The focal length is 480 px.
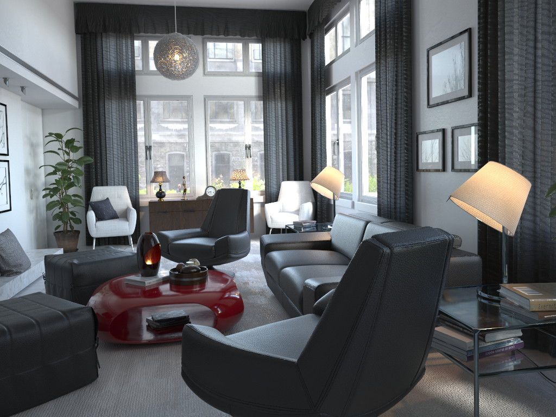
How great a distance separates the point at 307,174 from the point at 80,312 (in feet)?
17.2

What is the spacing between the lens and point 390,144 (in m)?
4.26

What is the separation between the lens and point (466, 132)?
3.31 metres

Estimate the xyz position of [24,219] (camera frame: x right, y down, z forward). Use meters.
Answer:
(-2.85, 0.34, 5.42)

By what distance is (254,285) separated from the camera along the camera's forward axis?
13.7 ft

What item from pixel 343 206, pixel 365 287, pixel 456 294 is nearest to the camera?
pixel 365 287

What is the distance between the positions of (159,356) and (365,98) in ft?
12.2

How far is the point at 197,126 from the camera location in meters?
6.93

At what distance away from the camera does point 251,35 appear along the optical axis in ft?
22.6

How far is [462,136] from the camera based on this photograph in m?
3.36

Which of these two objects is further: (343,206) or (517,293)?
(343,206)

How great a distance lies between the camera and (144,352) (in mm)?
2689

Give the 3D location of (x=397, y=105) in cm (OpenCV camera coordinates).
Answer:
(103, -73, 416)

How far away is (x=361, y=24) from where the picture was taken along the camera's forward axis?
5358mm

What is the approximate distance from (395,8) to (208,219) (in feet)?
8.65

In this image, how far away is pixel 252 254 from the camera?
5.62 metres

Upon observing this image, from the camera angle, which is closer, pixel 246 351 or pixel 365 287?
pixel 365 287

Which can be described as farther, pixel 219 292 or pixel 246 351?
pixel 219 292

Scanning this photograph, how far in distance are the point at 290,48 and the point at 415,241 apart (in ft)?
20.0

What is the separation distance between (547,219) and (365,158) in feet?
9.77

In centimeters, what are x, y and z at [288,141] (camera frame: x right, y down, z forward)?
(15, -70, 703)

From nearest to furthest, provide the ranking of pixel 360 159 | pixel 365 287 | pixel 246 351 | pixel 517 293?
pixel 365 287
pixel 246 351
pixel 517 293
pixel 360 159

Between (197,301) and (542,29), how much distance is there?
235 cm
